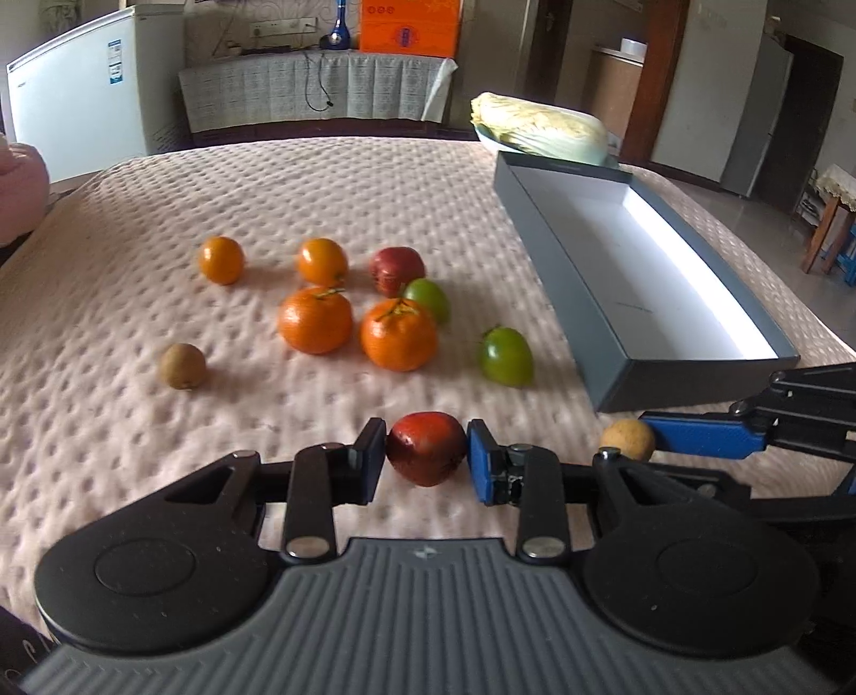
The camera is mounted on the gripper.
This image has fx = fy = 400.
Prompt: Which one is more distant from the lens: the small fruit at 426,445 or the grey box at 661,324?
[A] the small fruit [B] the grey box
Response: B

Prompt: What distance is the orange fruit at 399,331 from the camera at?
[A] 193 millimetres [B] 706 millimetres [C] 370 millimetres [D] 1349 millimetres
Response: A

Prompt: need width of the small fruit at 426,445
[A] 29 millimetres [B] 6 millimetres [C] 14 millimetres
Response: A

